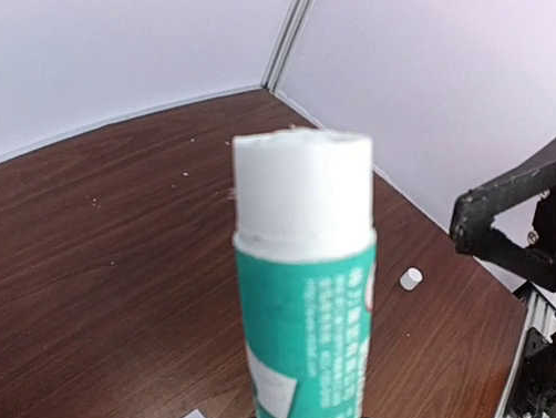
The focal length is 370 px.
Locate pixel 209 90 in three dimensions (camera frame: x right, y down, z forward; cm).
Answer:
(-13.9, -24.0, 72.5)

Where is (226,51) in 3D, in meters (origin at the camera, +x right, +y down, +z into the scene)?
(-0.103, -0.307, 0.684)

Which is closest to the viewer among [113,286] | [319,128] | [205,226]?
[113,286]

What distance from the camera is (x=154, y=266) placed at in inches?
15.71

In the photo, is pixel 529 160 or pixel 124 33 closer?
pixel 529 160

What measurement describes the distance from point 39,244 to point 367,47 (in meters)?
0.646

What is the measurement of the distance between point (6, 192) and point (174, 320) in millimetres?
284

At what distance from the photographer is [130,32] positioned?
19.82 inches

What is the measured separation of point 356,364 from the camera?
0.058m

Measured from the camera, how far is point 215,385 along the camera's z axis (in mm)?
325

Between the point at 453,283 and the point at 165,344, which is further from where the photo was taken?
the point at 453,283

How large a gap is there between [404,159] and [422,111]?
0.342 ft

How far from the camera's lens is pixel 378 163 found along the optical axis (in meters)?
0.751

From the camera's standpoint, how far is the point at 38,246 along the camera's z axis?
0.364m

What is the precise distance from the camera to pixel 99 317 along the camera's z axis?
33.5 centimetres

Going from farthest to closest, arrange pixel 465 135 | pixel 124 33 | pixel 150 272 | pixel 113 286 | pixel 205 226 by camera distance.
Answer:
1. pixel 465 135
2. pixel 124 33
3. pixel 205 226
4. pixel 150 272
5. pixel 113 286

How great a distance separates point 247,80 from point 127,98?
0.962ft

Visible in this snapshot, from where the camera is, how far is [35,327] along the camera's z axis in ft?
0.991

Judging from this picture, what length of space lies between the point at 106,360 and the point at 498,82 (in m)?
0.685

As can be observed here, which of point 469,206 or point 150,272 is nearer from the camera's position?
point 469,206

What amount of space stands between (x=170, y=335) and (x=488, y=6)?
673 mm

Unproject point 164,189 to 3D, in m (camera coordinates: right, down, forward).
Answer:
(-0.153, -0.028, 0.489)

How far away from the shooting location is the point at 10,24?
351 mm
